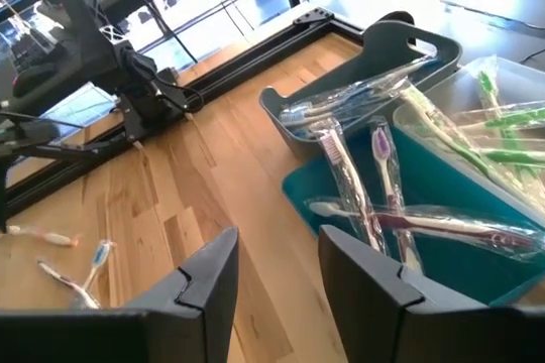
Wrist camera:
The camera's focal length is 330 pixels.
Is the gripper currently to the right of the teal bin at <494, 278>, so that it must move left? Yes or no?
no
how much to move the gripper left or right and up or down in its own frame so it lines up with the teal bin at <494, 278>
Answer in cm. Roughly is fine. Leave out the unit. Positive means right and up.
[17, -10]
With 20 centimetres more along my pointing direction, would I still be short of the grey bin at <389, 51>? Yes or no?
yes
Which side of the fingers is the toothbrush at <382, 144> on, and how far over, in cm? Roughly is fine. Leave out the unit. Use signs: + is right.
11
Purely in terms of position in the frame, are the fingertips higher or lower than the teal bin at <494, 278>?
higher
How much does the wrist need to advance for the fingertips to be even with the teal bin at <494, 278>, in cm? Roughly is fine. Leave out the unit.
11
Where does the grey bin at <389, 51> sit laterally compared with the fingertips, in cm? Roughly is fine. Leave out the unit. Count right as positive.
17
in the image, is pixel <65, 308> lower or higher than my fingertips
lower
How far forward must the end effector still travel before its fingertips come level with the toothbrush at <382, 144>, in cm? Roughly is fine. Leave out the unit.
20
